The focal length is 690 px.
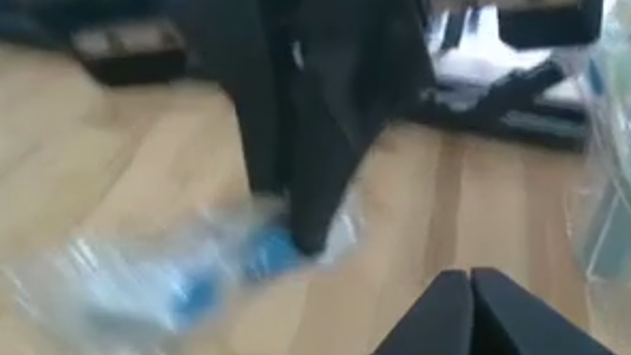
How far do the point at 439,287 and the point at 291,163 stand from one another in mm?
109

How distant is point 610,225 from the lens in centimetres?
42.7

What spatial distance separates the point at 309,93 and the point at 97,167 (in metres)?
0.36

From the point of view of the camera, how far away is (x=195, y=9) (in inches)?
8.36

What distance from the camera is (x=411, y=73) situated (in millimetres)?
220

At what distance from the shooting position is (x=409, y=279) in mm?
447

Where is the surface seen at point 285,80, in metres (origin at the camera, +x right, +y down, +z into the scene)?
(-0.008, -0.029, 0.211)

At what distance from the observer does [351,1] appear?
0.651 ft

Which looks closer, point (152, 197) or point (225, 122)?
point (152, 197)

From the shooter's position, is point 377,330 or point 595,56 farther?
point 377,330

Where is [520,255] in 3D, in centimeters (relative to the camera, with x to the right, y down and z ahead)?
(14.5, 5.5, 47.5)

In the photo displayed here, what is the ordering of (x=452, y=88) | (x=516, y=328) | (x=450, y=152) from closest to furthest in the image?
(x=516, y=328), (x=450, y=152), (x=452, y=88)

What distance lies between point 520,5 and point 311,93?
73 mm

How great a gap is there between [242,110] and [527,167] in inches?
16.48

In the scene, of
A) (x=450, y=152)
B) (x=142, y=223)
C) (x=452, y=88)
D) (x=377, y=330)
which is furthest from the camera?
(x=452, y=88)

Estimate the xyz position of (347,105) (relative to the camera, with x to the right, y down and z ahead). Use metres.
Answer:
(0.010, -0.021, 0.203)

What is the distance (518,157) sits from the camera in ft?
1.94

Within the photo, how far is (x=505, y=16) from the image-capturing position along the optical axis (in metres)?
0.22

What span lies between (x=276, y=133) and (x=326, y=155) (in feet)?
0.05

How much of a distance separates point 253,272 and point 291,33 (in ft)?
0.26

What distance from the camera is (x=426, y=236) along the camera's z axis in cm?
48.6

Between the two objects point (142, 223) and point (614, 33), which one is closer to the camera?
point (614, 33)

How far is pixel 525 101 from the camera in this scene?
23.12 inches
